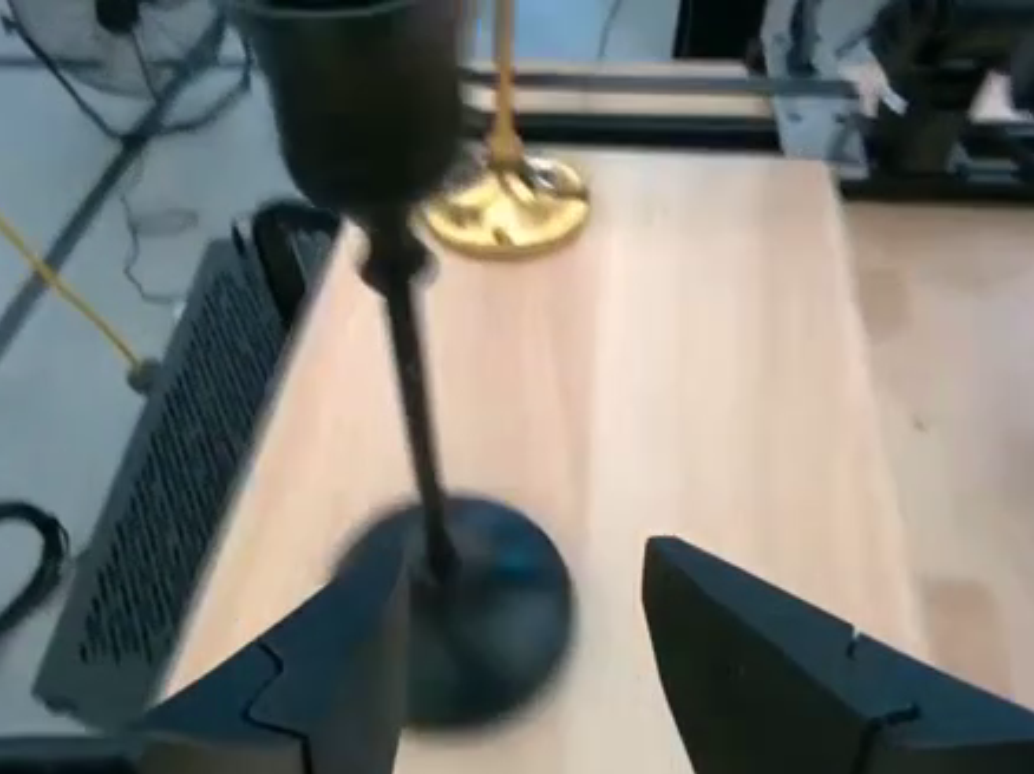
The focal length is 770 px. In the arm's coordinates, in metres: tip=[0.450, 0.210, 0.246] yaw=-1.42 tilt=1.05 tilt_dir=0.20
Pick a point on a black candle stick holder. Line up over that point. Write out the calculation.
Black candle stick holder: pixel (357, 57)
Going straight down, the gripper lands at: (531, 769)
Offset right in the picture ≈ -0.014 m
Offset up in the picture ≈ 0.027 m
Picture right, in the arm's axes = (cos(yaw), sin(yaw)) = (cos(-1.42), sin(-1.42)) = (0.150, -0.989)
Picture up, in the arm's axes = (-sin(yaw), cos(yaw)) = (0.989, 0.150)
Move = offset right * picture right + offset up * picture up = -0.014 * (0.150, -0.989) + 0.027 * (0.989, 0.150) = (0.025, 0.018) m
Target = tip + move = (0.450, 0.210) + (0.025, 0.018) = (0.475, 0.228) m
Distance to move = sqrt(0.025^2 + 0.018^2) = 0.031 m
Lined up to begin with (within 0.02 m)? 0.031 >= 0.02, so no
